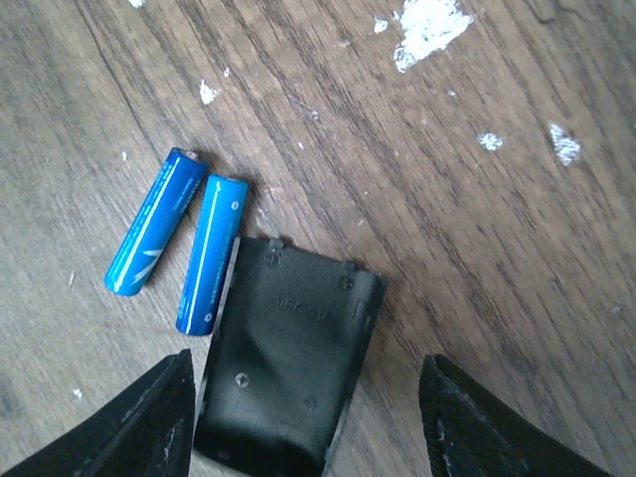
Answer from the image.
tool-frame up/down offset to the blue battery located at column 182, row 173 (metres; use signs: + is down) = -0.045
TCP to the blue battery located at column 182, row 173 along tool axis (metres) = 0.024
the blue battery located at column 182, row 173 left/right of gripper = left
